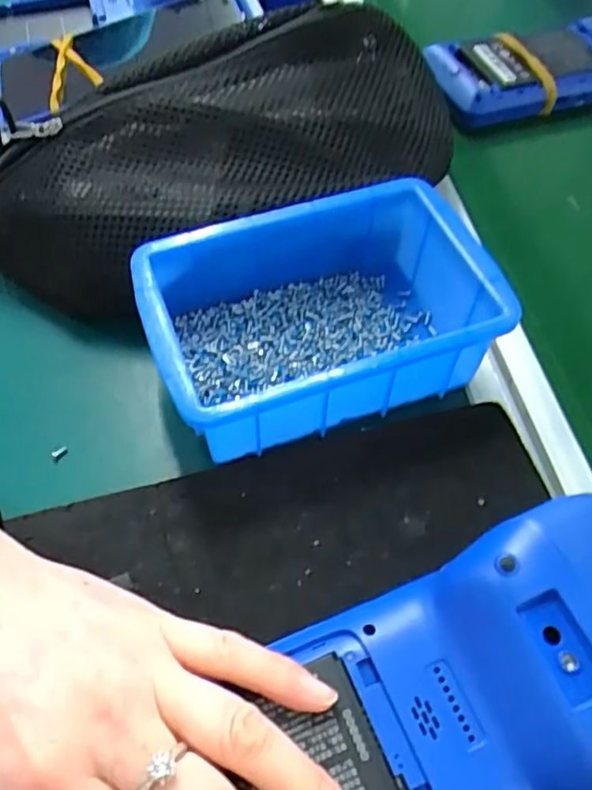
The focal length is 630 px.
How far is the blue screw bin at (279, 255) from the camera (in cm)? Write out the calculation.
Opposite edges: (156, 362), (492, 257)
Physical span: about 16.0 cm
Span in pixels = sqrt((492 - 156)^2 + (362 - 257)^2) = 352 px
Distance = focal length * physical span / span in pixels = 630 * 16.0 / 352 = 28.6 cm
